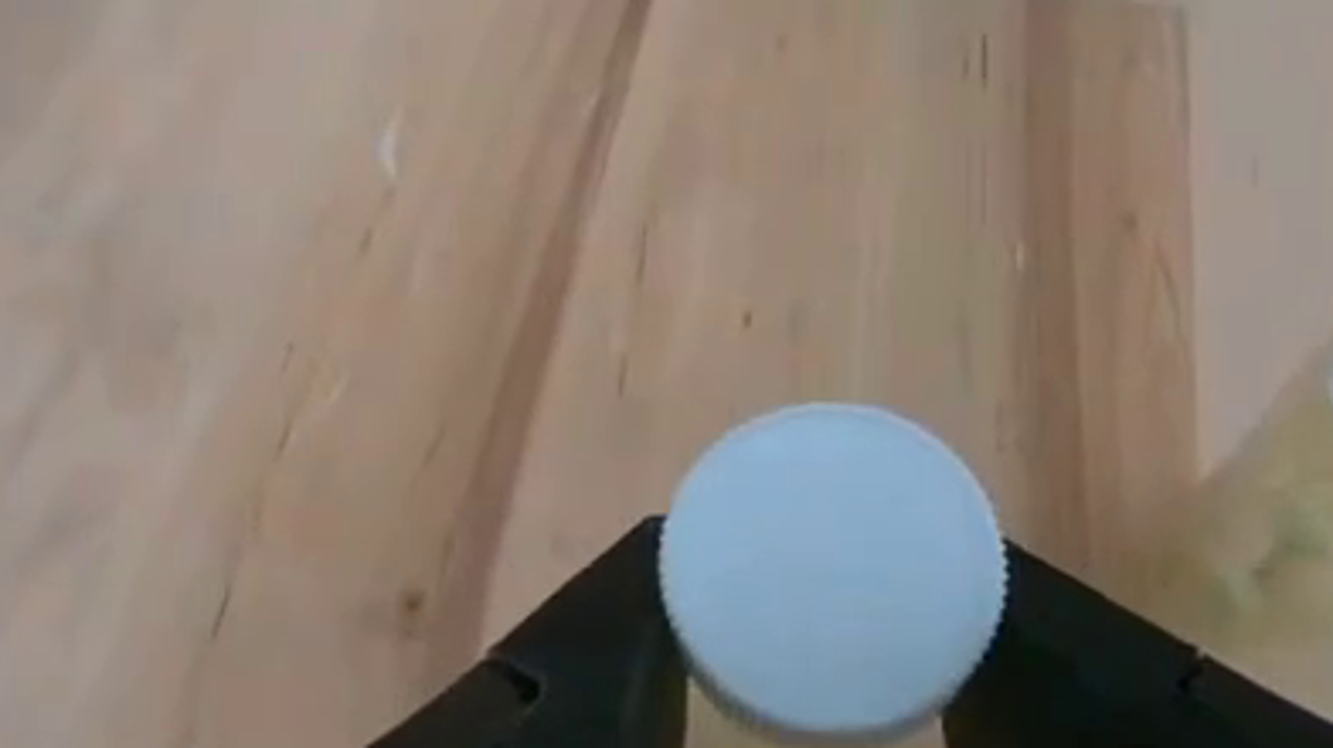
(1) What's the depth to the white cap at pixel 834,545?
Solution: The camera is 3.3 inches from the white cap at pixel 834,545.
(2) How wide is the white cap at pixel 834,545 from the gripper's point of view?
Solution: Around 1.0 inches, I'd say.
